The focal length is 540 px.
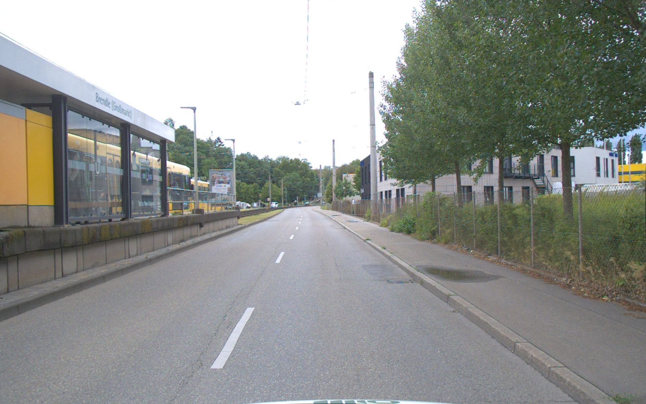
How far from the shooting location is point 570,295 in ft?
26.4

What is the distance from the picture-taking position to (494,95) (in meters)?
15.9

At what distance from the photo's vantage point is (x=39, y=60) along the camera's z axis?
8.96 m

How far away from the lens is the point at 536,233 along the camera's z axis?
11.3 m

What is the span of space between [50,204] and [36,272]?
1393 millimetres

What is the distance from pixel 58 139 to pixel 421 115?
12.6 metres

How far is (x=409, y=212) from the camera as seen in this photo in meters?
24.2

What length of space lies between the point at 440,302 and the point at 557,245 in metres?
3.50

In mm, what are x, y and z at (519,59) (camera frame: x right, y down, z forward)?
(3717, -2574, 10558)

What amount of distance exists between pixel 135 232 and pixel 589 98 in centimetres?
1049

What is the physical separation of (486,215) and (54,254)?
10.1m

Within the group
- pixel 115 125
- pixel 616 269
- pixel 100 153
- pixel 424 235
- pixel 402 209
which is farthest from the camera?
pixel 402 209

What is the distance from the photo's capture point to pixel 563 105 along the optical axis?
28.8 feet

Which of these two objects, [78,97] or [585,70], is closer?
[585,70]

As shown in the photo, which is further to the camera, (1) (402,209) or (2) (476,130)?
(1) (402,209)

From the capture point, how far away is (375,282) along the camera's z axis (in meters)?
10.8

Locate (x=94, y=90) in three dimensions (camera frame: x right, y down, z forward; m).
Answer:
(-4.84, -2.14, 11.24)

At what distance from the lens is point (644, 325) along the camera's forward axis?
20.2ft

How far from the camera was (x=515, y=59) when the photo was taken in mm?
10561

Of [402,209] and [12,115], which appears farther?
[402,209]

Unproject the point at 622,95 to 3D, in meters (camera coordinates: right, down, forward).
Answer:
(4.14, -1.39, 7.65)

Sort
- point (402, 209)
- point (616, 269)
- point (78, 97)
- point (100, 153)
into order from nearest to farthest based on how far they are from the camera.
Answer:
point (616, 269) → point (78, 97) → point (100, 153) → point (402, 209)

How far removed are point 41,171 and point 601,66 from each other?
923 centimetres
